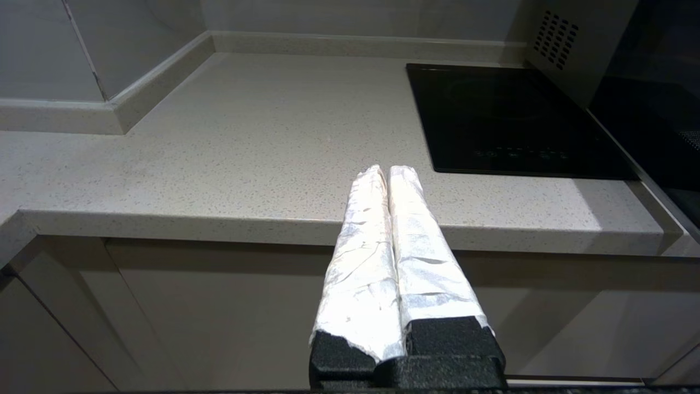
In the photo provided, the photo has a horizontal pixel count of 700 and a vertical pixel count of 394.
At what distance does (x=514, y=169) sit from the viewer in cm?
47.6

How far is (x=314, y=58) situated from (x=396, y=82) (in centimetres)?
21.8

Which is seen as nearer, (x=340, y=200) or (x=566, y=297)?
(x=340, y=200)

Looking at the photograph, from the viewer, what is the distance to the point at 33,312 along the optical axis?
0.46 meters

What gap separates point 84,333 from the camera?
0.54 m

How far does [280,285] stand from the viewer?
0.48 m

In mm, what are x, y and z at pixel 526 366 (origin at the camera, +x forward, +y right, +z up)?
(629, 314, -295)

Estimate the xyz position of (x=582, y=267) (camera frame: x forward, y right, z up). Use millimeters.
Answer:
(467, 307, -87)

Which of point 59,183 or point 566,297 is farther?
point 566,297

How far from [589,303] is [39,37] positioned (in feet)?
2.70

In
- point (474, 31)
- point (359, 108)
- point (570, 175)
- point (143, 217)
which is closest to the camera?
point (143, 217)

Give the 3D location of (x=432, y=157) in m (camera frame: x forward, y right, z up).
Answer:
(0.494, 0.114, 0.061)

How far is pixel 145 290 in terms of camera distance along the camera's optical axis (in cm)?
50.0

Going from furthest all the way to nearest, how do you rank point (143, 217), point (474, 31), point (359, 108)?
point (474, 31) → point (359, 108) → point (143, 217)

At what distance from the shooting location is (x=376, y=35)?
0.82 m

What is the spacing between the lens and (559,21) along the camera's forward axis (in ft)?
2.19

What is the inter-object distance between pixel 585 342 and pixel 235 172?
23.91 inches

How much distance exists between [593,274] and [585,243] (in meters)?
0.10

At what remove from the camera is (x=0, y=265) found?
0.39 metres

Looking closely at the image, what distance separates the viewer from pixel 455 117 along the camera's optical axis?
23.34 inches

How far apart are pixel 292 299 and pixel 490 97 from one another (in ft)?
1.65

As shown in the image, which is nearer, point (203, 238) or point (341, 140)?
point (203, 238)

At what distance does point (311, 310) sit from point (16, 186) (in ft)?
1.29
